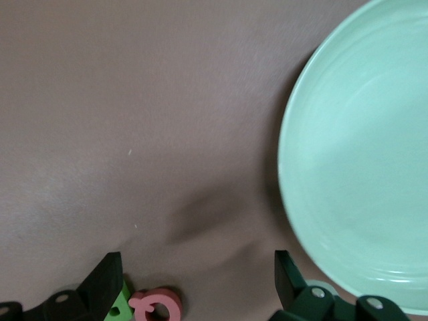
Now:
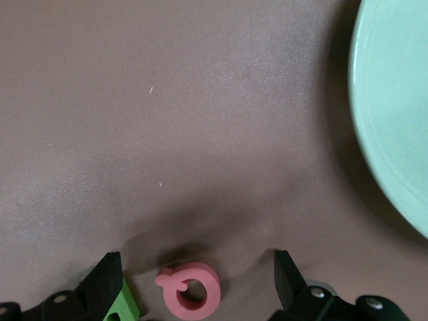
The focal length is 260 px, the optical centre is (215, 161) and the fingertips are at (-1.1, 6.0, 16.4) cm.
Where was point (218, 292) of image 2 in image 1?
[178, 313]
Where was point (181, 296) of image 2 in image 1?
[149, 316]
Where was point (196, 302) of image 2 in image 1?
[161, 320]
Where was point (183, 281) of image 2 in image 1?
[151, 304]
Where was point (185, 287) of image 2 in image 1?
[152, 308]
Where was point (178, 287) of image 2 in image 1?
[147, 308]
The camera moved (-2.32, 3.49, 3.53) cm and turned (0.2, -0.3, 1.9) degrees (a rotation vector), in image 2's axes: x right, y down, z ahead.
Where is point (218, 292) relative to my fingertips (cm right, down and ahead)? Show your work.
In image 1: (178, 313)
Lens distortion: small
With the camera's turn undone = (178, 313) rotated by (-0.2, 0.3, -1.9) degrees = (184, 315)
Disparity in x = 184 - 218 = -34 px
Pixels from centre = 184 - 215 = -31 px
Depth = (focal length * move right - pixels from centre * move ahead) / disparity = (260 * (-2.32) - (-31) * 3.53) / (-34) = (-603.2 - (-109.43)) / (-34) = -493.77 / (-34) = 14.5 cm
Right of the camera = (x - centre x) * depth / focal length = (218 - 215) * 14.5 / 260 = 0.2 cm
Down from the camera = (y - centre y) * depth / focal length = (292 - 161) * 14.5 / 260 = 7.3 cm
Offset = (right, down, depth) - fingertips = (0.2, 7.3, 14.5) - (-1.1, 6.0, 16.4) = (1.3, 1.3, -1.9) cm
Would the fingertips close on that exact spot? maybe
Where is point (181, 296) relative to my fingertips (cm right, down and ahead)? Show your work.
In image 1: (149, 316)
Lens distortion: small
With the camera's turn undone = (149, 316) rotated by (-0.2, 0.3, -1.9) degrees = (156, 319)
Disparity in x = 156 - 181 = -25 px
Pixels from centre = 156 - 215 = -59 px
Depth = (focal length * move right - pixels from centre * move ahead) / disparity = (260 * (-2.32) - (-59) * 3.53) / (-25) = (-603.2 - (-208.27)) / (-25) = -394.93 / (-25) = 15.8 cm
Right of the camera = (x - centre x) * depth / focal length = (181 - 215) * 15.8 / 260 = -2.1 cm
Down from the camera = (y - centre y) * depth / focal length = (296 - 161) * 15.8 / 260 = 8.2 cm
Offset = (right, down, depth) - fingertips = (-2.1, 8.2, 15.8) - (-1.1, 6.0, 16.4) = (-1.0, 2.2, -0.6) cm
Would the fingertips close on that exact spot? no
